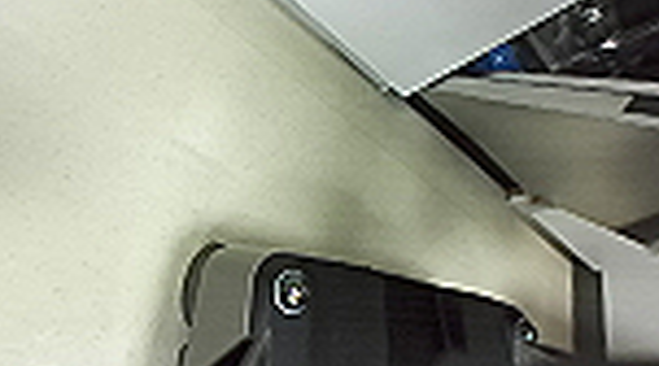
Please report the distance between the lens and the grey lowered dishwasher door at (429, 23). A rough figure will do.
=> ~89 centimetres
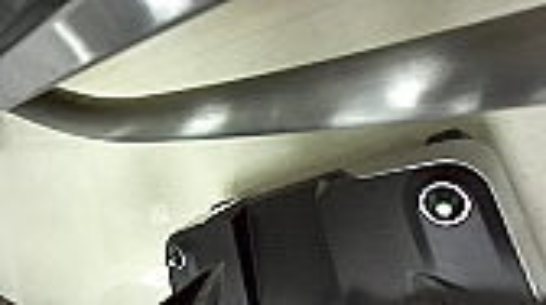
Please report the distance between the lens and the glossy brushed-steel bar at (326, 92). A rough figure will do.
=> ~24 centimetres
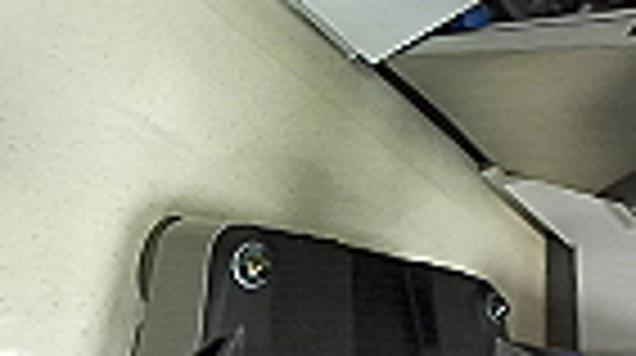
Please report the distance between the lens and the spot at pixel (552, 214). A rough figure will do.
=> ~153 centimetres
